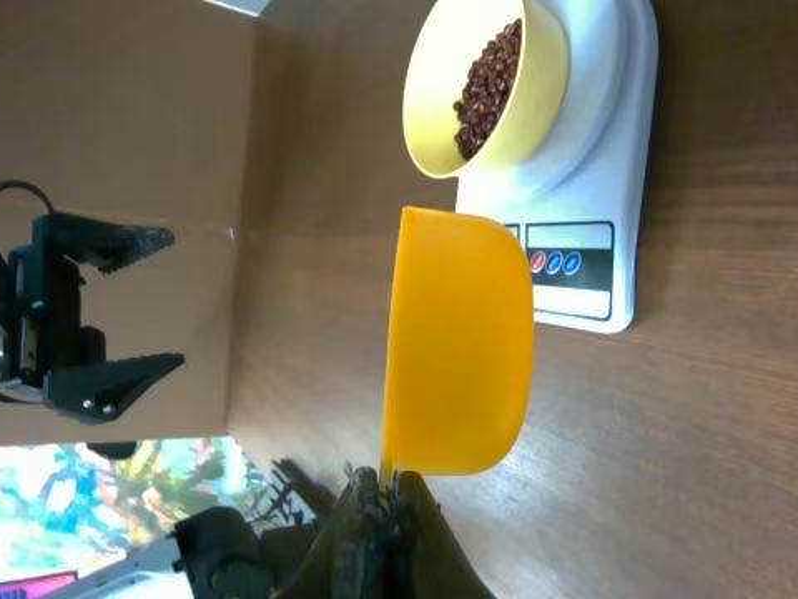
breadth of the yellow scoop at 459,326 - 3 cm.
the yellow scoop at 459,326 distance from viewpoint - 10 cm.
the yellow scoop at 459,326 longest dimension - 5 cm.
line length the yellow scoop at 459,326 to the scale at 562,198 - 24 cm.
